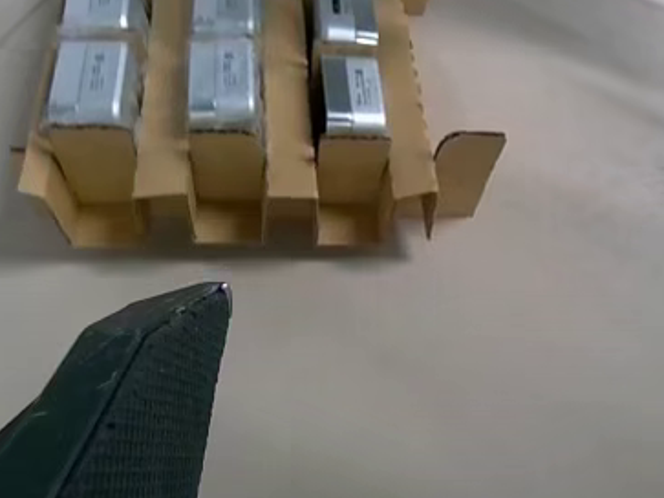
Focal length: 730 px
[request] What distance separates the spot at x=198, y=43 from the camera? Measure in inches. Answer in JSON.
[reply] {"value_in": 10.2}
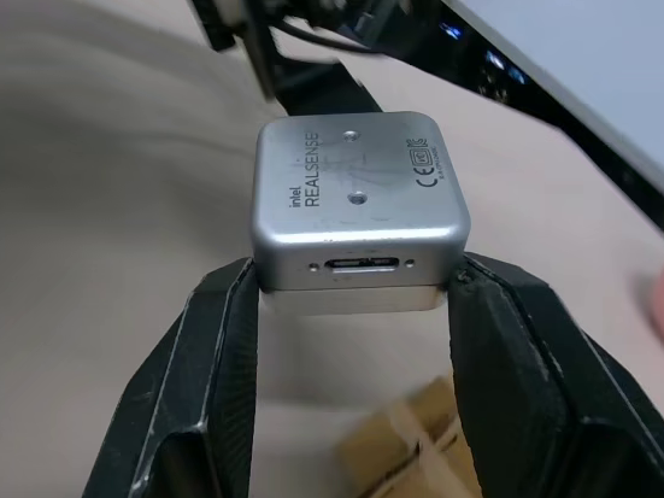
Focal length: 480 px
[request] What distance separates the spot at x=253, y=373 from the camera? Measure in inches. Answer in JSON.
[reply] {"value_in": 3.5}
